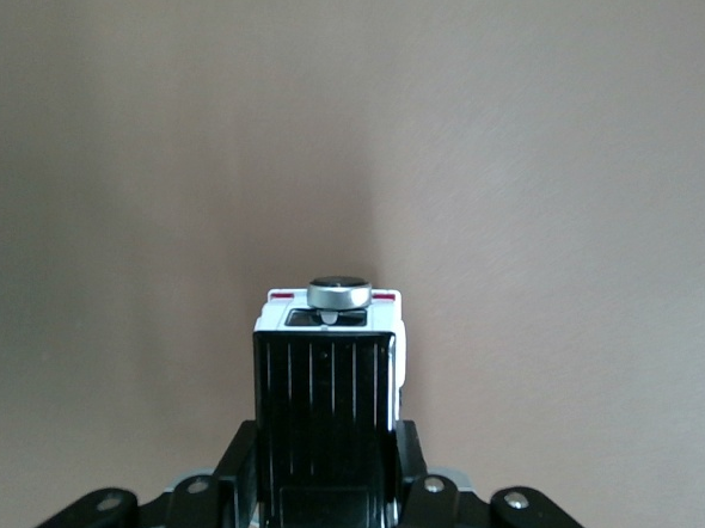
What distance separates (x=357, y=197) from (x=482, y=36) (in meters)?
0.083

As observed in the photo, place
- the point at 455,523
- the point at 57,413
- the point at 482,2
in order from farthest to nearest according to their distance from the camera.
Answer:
the point at 57,413 > the point at 482,2 > the point at 455,523

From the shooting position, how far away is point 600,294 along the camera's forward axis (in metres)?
0.199

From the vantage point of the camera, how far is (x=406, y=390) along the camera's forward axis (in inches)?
8.19

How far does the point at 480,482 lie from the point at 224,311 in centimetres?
14.2

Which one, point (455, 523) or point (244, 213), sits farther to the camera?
point (244, 213)

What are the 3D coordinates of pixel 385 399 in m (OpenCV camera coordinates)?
(0.009, 0.039, 0.131)

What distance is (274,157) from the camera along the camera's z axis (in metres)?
0.200

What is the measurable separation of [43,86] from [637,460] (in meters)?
0.312

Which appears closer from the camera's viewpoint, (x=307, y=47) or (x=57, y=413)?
(x=307, y=47)

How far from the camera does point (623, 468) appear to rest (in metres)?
0.207

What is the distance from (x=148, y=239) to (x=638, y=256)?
214 millimetres

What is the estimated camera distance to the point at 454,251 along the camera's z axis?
7.88 inches

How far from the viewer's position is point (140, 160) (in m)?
0.203

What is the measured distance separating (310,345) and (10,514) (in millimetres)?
208

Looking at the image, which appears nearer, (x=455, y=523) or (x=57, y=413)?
(x=455, y=523)

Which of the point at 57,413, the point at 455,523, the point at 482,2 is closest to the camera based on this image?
the point at 455,523

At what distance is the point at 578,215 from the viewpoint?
196 mm

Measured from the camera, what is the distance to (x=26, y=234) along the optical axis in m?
0.209

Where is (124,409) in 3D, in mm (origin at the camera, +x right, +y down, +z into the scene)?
(-107, 68, 216)

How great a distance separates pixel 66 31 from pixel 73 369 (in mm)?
150

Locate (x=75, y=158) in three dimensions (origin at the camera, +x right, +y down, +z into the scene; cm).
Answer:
(-12.2, -4.7, 20.4)

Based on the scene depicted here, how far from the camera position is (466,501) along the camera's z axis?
115 millimetres
